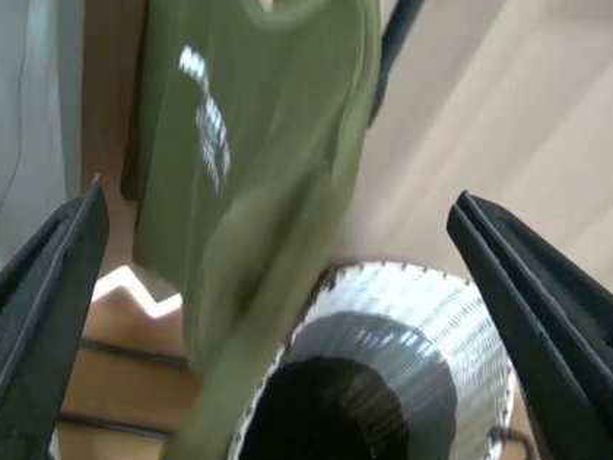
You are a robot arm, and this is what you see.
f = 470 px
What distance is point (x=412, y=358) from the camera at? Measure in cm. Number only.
95.3
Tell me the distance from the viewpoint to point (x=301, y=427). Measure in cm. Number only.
98.1
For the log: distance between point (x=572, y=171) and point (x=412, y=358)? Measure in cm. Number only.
43.2
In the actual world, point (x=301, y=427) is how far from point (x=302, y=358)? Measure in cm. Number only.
14.4
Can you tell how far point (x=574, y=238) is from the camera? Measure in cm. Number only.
92.9
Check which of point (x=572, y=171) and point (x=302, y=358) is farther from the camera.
point (x=302, y=358)
